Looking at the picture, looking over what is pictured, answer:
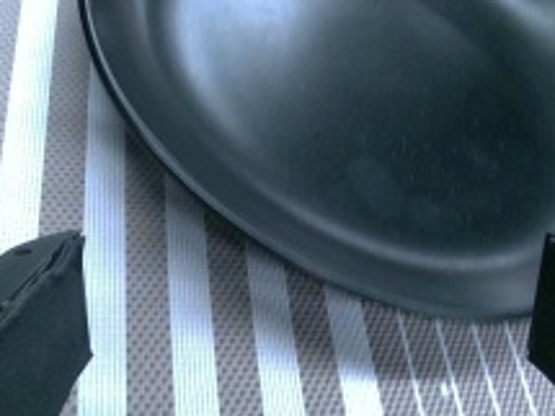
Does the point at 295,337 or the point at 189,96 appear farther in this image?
the point at 189,96

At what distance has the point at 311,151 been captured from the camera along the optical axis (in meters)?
0.185

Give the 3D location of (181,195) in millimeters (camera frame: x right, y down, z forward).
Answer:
(-28, -4, 165)

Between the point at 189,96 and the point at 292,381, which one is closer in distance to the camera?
the point at 292,381

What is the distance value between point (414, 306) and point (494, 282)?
0.141ft

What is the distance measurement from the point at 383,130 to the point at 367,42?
0.143ft

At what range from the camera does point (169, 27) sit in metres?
0.189

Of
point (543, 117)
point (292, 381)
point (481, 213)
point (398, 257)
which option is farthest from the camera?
point (543, 117)

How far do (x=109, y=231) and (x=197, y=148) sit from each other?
1.33 inches

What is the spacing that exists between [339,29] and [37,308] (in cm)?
17.9

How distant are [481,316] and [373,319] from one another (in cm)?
3.2

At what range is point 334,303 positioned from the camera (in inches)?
6.39

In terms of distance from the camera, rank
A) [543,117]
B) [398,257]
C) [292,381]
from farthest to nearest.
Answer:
[543,117] → [398,257] → [292,381]

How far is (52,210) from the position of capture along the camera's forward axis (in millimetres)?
150

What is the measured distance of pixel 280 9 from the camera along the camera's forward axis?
21.9cm

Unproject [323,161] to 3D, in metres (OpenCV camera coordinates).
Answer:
(0.015, -0.015, 0.184)

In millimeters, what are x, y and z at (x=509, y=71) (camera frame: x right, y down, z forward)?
(95, -56, 234)

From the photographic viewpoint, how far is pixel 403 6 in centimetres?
24.0

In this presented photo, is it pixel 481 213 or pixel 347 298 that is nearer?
pixel 347 298

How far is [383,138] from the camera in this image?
19.8 centimetres

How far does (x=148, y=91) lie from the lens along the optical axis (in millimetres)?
160

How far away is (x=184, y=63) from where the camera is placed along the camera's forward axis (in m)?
0.185

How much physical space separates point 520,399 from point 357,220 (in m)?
0.071
